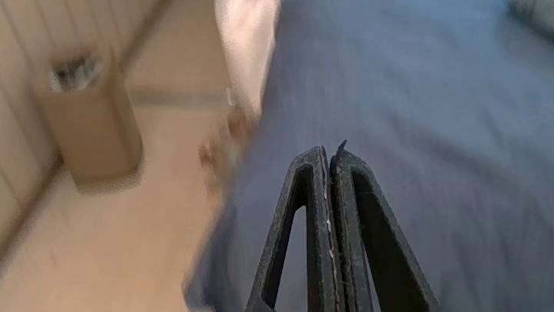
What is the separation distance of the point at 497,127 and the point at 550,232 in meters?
0.101

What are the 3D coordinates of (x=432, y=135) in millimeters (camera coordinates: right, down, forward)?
(134, -17, 429)

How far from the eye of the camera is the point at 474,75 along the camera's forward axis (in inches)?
19.39

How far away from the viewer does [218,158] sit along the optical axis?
1331 mm

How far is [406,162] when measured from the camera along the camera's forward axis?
41.2 cm

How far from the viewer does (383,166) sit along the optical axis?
0.411 metres

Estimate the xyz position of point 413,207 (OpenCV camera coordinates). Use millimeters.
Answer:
(109, 41, 394)

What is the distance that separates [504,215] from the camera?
0.388m

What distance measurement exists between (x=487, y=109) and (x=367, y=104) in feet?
0.352

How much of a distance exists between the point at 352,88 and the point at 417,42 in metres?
0.116

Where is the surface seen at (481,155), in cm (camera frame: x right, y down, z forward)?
(17.0, 0.0, 41.2)

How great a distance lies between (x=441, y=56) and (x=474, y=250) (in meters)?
0.223

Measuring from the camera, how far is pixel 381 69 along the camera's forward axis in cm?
50.4

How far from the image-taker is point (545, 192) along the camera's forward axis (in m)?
0.391

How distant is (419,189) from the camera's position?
15.70 inches

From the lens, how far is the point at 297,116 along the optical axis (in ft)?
1.506
